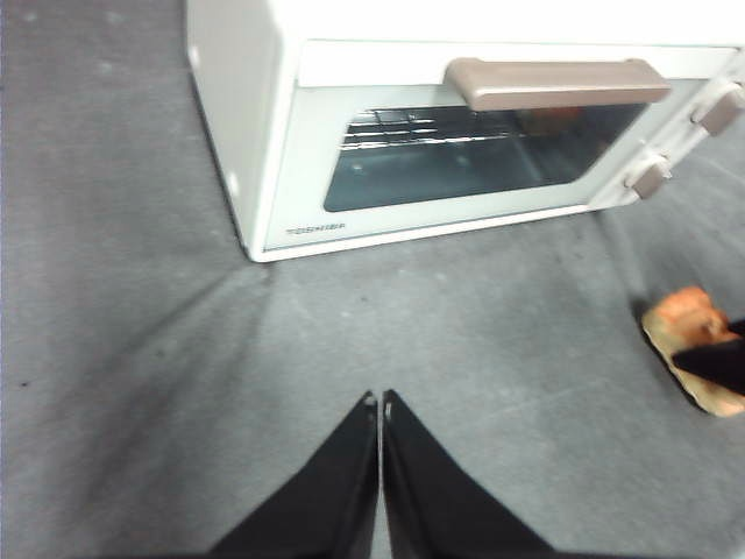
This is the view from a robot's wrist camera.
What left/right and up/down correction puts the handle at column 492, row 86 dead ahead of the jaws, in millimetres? 52 millimeters right / 70 millimeters up.
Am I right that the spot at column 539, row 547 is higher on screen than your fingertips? No.
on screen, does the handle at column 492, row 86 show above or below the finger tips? Above.
